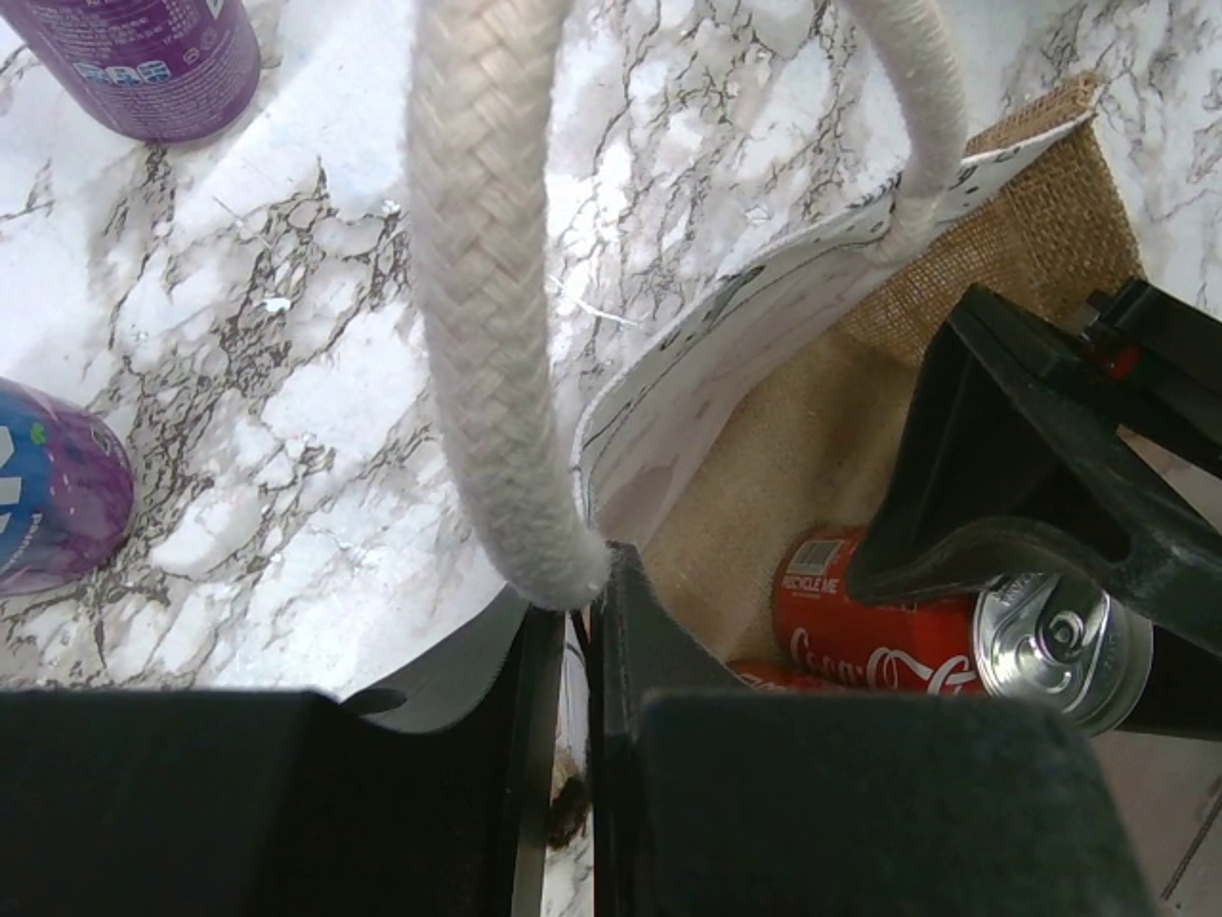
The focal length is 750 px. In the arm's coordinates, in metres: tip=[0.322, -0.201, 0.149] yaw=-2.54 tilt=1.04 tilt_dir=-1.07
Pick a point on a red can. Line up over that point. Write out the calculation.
Red can: at (881, 648)
Spot straight below the gripper: (533, 572)
Gap right in the image ≈ 0.092 m
Gap up in the image ≈ -0.023 m
Image right, in the arm's axes = (cos(yaw), sin(yaw)) = (cos(-2.54), sin(-2.54)) = (-0.824, -0.566)
Image up, in the arm's axes = (-sin(yaw), cos(yaw)) = (0.566, -0.824)
Move = gap right × image right + gap up × image up = 0.092 × (-0.824, -0.566) + (-0.023) × (0.566, -0.824) = (-0.089, -0.033) m
Goal = tip + move = (0.322, -0.201) + (-0.089, -0.033) = (0.233, -0.234) m
Length of the move = √((-0.089)² + (-0.033)²) = 0.095 m
Already lined up (within 0.02 m)? 0.095 ≥ 0.02, so no
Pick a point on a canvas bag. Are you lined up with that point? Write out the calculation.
Canvas bag: at (799, 459)
Spot straight below the gripper: (533, 572)
Gap right in the image ≈ 0.106 m
Gap up in the image ≈ 0.045 m
Image right, in the arm's axes = (cos(yaw), sin(yaw)) = (cos(-2.54), sin(-2.54)) = (-0.824, -0.566)
Image up, in the arm's axes = (-sin(yaw), cos(yaw)) = (0.566, -0.824)
Move = gap right × image right + gap up × image up = 0.106 × (-0.824, -0.566) + 0.045 × (0.566, -0.824) = (-0.062, -0.097) m
Goal = tip + move = (0.322, -0.201) + (-0.062, -0.097) = (0.260, -0.298) m
Length of the move = √((-0.062)² + (-0.097)²) = 0.115 m
Lined up (within 0.02 m)? 0.115 ≥ 0.02, so no
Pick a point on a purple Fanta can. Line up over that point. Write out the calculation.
Purple Fanta can: at (163, 71)
Spot straight below the gripper: (533, 572)
Gap right in the image ≈ -0.120 m
Gap up in the image ≈ 0.150 m
Image right, in the arm's axes = (cos(yaw), sin(yaw)) = (cos(-2.54), sin(-2.54)) = (-0.824, -0.566)
Image up, in the arm's axes = (-sin(yaw), cos(yaw)) = (0.566, -0.824)
Move = gap right × image right + gap up × image up = -0.120 × (-0.824, -0.566) + 0.150 × (0.566, -0.824) = (0.184, -0.056) m
Goal = tip + move = (0.322, -0.201) + (0.184, -0.056) = (0.506, -0.257) m
Length of the move = √(0.184² + (-0.056)²) = 0.192 m
Already lined up (within 0.02 m)? 0.192 ≥ 0.02, so no
